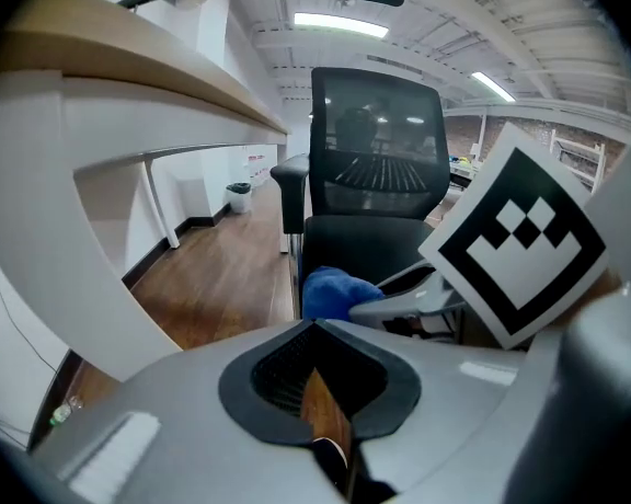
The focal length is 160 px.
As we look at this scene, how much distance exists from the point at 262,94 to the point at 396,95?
3.764 m

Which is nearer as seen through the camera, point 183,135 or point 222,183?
point 183,135

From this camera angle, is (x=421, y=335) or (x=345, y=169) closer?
(x=421, y=335)

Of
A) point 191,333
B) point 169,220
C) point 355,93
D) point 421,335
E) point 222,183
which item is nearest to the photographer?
point 421,335

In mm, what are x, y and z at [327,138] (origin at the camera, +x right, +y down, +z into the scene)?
(37, -337, 429)

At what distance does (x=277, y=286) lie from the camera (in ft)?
2.990

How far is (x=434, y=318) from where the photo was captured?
0.275 feet

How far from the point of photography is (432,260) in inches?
2.63

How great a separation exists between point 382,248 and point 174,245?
1.410 metres

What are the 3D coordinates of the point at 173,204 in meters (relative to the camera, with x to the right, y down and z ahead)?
(-1.135, -0.366, 1.037)

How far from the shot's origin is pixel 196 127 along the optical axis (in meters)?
0.113

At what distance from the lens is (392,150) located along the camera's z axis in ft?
1.503

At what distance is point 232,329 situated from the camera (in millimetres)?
671

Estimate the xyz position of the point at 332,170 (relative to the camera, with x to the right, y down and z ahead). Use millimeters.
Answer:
(53, -246, 463)

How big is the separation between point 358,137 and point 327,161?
0.445 feet

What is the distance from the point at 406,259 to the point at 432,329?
359mm

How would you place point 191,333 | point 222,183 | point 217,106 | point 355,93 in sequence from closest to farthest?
point 217,106
point 355,93
point 191,333
point 222,183

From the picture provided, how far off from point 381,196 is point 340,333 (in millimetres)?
548

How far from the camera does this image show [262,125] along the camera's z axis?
30.2 cm

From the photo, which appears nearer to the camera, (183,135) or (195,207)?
(183,135)

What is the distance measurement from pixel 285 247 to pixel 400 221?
75.5cm

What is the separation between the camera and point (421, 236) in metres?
0.503

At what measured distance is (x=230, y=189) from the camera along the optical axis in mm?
1522
